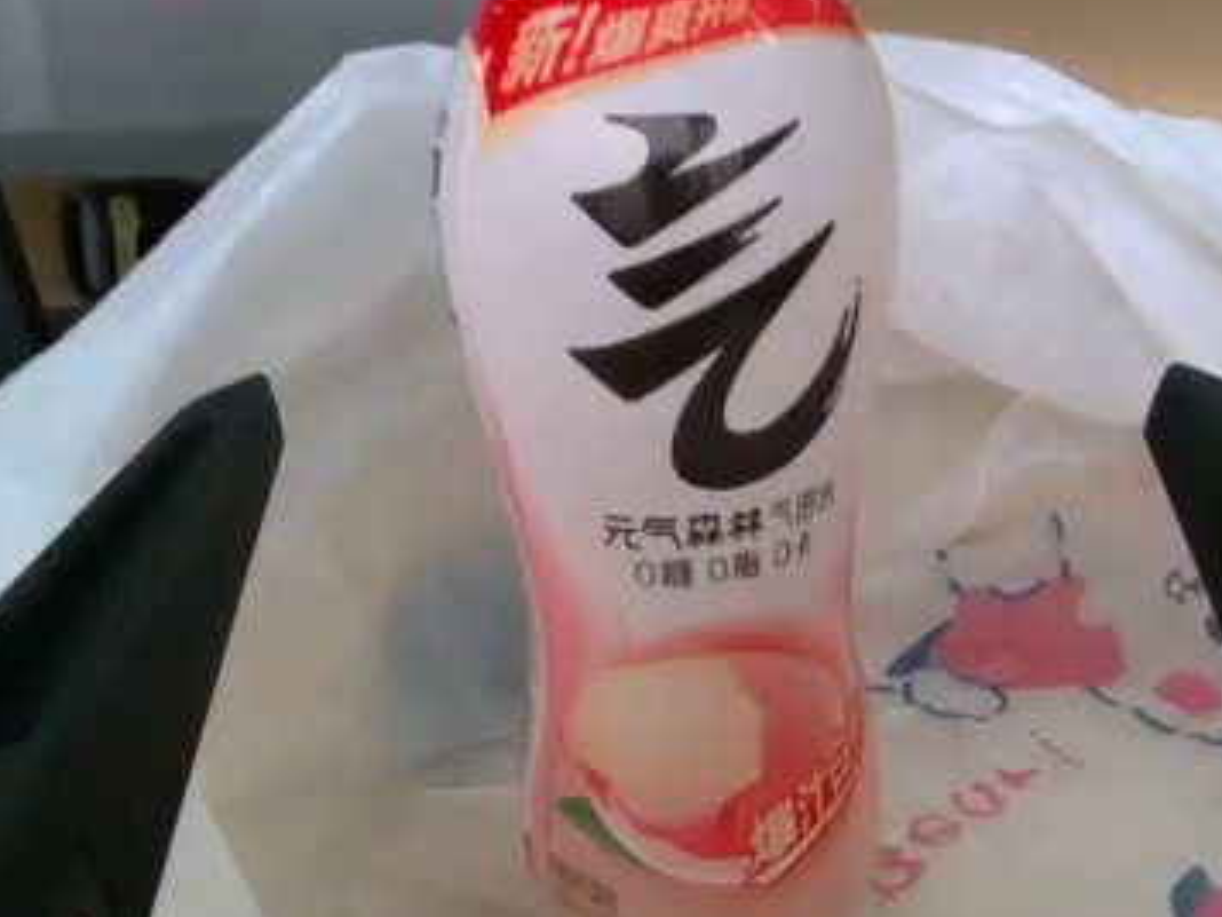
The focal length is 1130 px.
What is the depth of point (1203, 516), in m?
0.11
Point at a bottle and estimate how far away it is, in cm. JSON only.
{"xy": [664, 139], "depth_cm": 13.2}
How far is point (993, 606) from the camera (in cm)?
29.7
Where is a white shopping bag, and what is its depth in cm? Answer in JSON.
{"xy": [1131, 242], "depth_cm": 26.9}
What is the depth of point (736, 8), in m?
0.14
